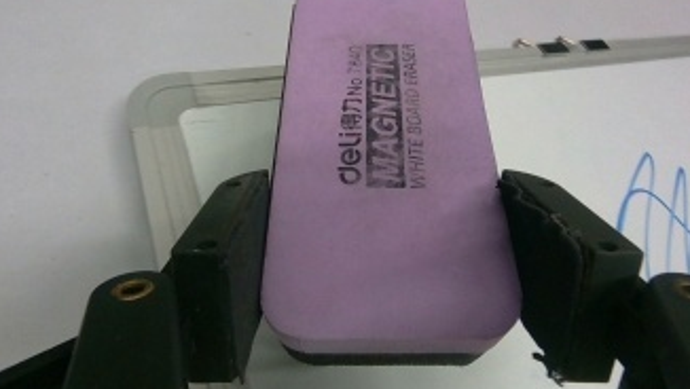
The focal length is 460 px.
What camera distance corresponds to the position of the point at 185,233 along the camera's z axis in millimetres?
73

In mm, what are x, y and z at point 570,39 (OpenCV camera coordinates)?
(139, -96, 283)

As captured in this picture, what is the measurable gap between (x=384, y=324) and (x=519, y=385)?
94mm

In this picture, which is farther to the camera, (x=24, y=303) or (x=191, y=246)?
(x=24, y=303)

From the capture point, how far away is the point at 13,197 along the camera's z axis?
0.491ft

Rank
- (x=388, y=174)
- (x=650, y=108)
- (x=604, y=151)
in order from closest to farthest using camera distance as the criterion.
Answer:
(x=388, y=174), (x=604, y=151), (x=650, y=108)

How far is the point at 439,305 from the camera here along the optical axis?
8.1cm

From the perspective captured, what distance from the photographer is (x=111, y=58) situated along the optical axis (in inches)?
7.52

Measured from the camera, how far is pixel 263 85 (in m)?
0.19

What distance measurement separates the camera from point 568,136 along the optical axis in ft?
0.72

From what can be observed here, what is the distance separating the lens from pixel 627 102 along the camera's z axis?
0.812 ft

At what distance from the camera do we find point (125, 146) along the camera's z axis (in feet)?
0.56

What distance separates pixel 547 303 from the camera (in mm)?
77

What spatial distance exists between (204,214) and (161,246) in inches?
2.88

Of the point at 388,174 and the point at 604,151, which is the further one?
the point at 604,151

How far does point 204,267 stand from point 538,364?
13.0 centimetres

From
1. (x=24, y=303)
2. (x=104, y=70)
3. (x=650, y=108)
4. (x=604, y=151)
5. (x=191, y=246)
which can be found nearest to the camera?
(x=191, y=246)

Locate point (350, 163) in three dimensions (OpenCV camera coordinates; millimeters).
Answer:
(1, -6, 92)

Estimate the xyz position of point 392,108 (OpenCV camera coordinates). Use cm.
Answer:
(1.0, -1.9, 10.0)

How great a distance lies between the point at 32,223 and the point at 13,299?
0.084 ft

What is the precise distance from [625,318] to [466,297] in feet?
0.08

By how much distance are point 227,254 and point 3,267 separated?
112 mm

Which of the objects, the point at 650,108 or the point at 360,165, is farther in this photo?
the point at 650,108
